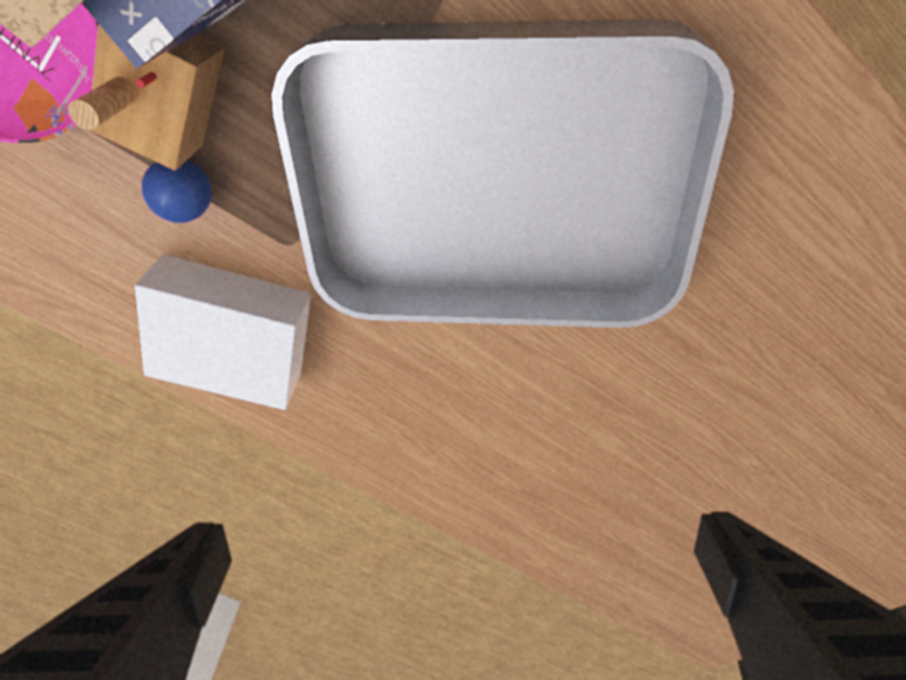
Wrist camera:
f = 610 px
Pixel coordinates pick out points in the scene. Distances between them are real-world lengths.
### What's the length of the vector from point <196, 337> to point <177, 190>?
12.1 cm

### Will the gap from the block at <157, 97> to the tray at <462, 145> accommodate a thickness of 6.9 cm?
no

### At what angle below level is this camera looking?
50 degrees

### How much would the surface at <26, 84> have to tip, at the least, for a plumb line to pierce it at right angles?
0 degrees

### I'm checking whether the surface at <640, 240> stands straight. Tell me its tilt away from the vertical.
90 degrees

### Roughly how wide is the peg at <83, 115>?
1.5 cm

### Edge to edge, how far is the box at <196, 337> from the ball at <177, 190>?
5.3 cm

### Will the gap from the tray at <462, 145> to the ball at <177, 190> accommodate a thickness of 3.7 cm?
yes

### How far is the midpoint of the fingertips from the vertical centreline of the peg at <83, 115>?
21.5 cm

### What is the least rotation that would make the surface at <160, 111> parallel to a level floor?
0 degrees

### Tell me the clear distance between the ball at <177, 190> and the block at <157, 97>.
0.5 cm

